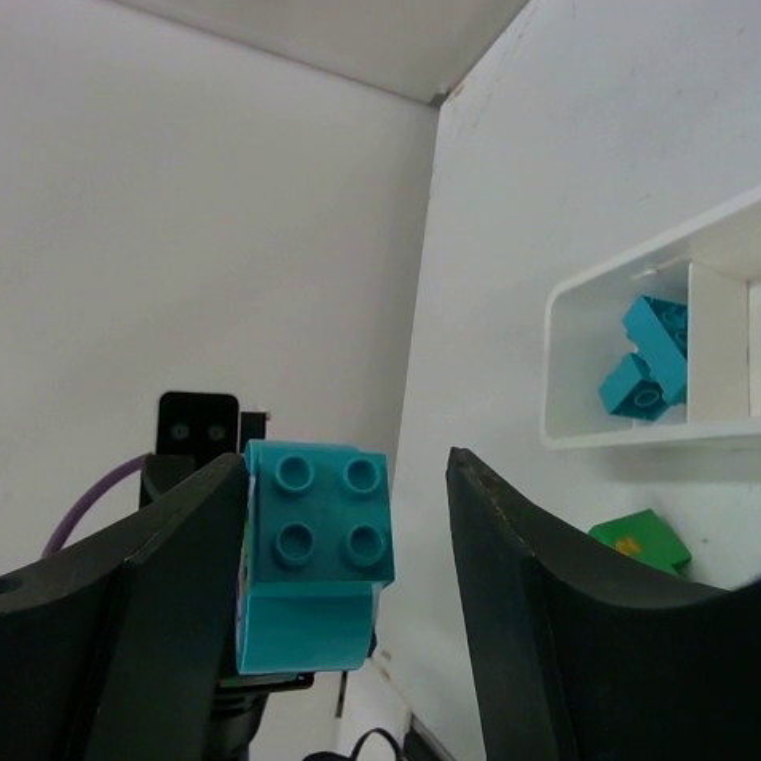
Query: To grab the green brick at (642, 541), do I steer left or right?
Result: Right
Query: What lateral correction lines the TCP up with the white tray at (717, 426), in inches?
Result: 5.6 inches right
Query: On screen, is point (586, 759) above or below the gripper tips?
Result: Below
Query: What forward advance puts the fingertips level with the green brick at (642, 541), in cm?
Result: 6.0 centimeters
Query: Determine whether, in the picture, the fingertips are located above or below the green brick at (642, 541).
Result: Above
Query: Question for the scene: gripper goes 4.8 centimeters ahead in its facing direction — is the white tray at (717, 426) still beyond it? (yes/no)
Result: Yes
